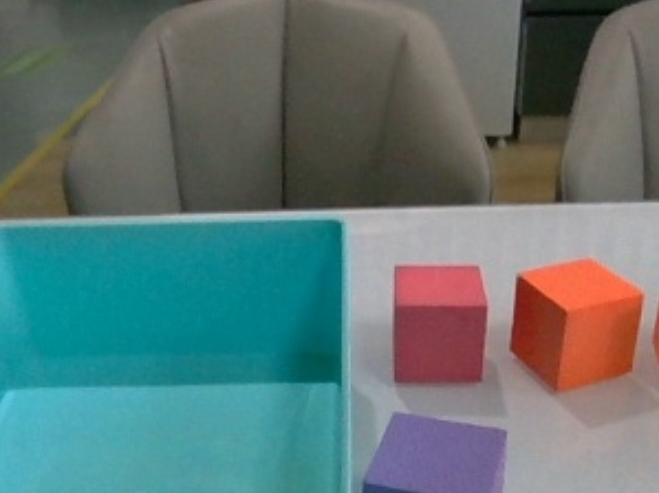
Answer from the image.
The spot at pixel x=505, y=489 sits 0.477 m from the camera.
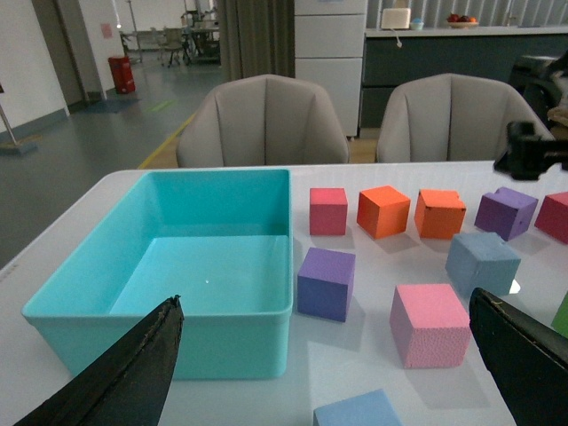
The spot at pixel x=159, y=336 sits 0.086 m from the camera.
